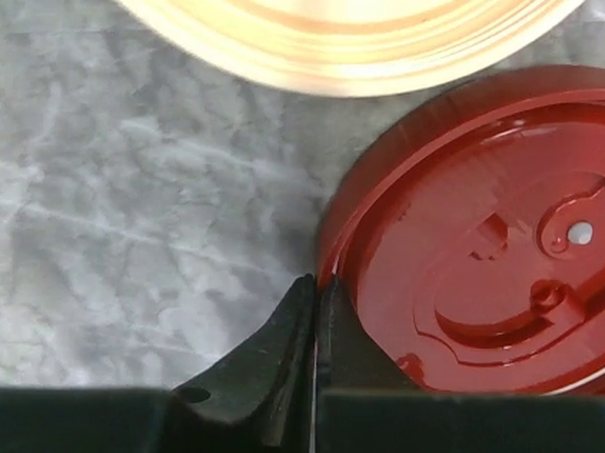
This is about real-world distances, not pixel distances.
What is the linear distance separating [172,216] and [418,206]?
0.061 metres

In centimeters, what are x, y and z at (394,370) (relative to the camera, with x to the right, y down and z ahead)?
(1.4, 2.2, 8.7)

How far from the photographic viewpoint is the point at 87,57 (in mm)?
120

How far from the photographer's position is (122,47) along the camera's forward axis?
4.72 inches

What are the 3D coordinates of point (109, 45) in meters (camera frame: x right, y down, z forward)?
(-0.040, -0.038, 0.119)

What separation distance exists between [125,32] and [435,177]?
7.4 centimetres

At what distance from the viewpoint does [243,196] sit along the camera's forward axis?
142 mm

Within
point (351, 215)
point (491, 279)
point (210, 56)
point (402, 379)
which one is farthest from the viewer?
point (491, 279)

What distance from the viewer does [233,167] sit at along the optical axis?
0.137m

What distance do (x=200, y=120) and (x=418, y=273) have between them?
6.5cm

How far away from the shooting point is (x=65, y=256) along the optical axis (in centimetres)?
14.6

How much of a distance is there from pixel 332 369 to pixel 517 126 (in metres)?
0.072

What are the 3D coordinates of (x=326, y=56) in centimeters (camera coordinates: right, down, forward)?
(0.5, -3.3, 10.9)

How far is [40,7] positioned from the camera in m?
0.114

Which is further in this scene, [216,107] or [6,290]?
[6,290]

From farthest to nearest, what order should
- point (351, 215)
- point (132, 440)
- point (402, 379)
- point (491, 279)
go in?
point (491, 279)
point (351, 215)
point (402, 379)
point (132, 440)

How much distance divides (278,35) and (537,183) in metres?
0.071

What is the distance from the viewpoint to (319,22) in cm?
10.9

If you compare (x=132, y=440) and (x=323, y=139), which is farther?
(x=323, y=139)

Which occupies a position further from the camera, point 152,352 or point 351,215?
point 152,352

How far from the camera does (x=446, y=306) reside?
152mm

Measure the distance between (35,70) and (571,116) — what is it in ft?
0.384

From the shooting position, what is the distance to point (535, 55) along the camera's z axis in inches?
5.02
